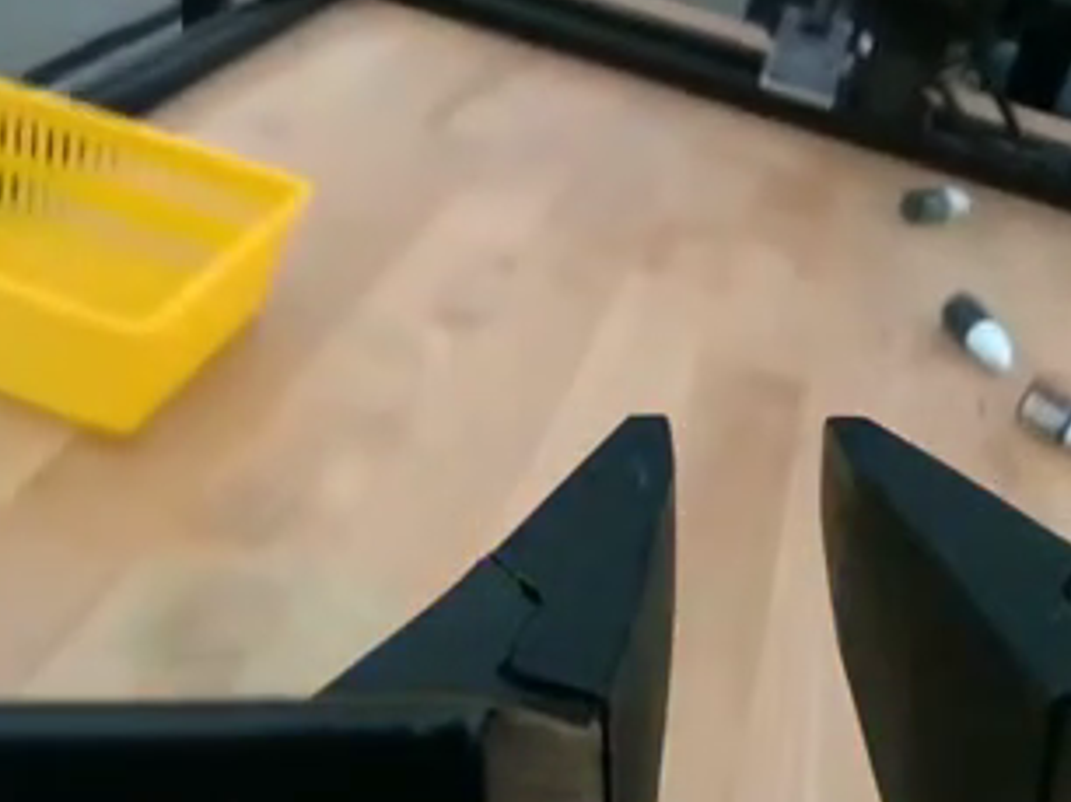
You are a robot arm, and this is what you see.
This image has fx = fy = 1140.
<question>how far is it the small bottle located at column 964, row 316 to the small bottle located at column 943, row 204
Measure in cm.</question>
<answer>12.5</answer>
